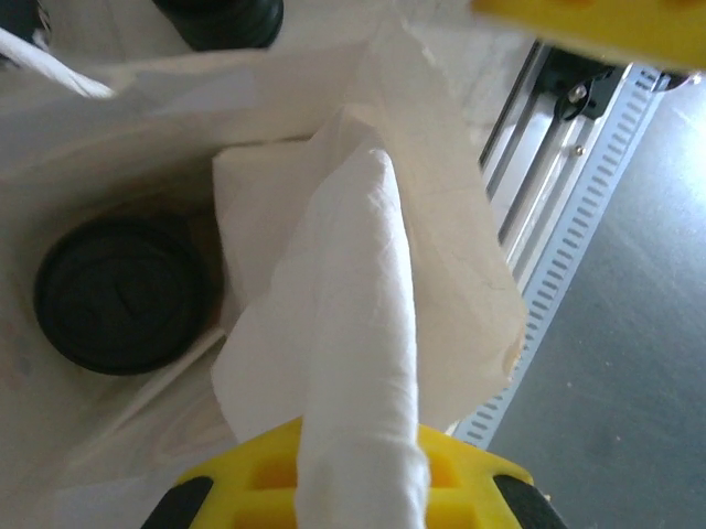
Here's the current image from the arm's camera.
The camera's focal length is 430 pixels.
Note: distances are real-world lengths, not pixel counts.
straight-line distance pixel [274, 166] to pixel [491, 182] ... 27 cm.
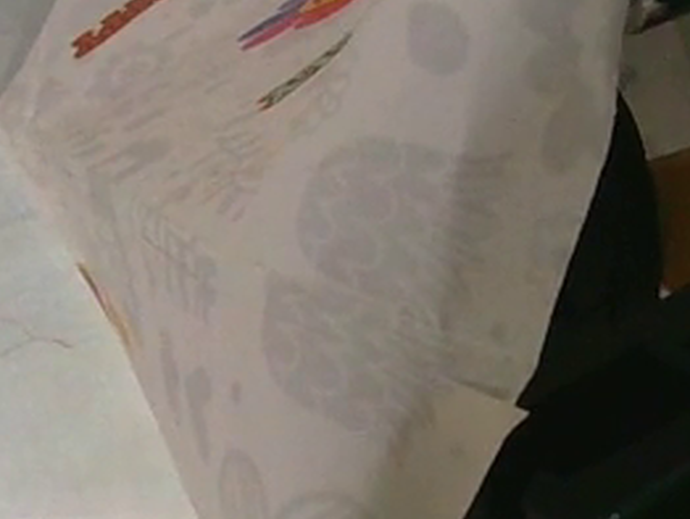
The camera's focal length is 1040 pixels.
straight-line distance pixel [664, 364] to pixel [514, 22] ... 4 cm.
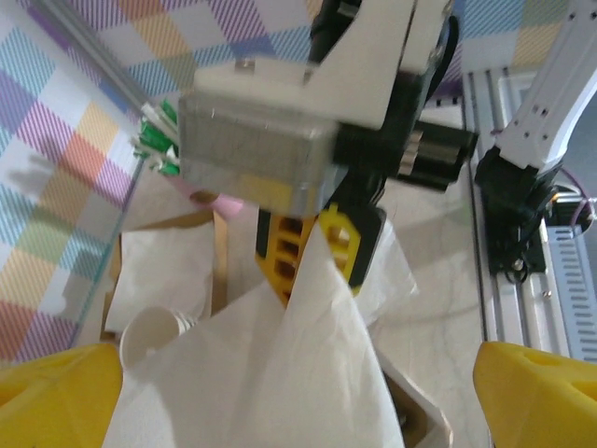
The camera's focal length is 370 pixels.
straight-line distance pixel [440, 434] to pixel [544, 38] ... 70 cm.
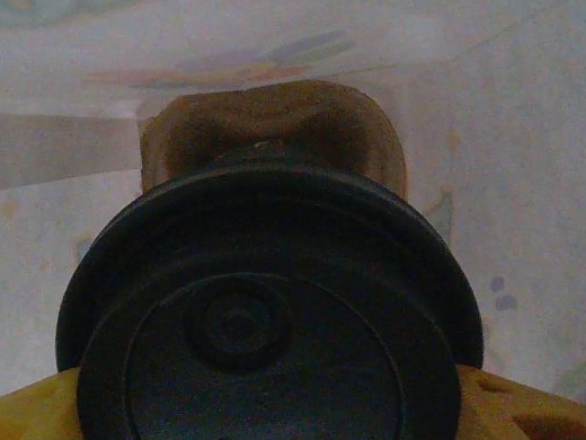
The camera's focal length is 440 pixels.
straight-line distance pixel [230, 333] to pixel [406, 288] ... 3 cm.
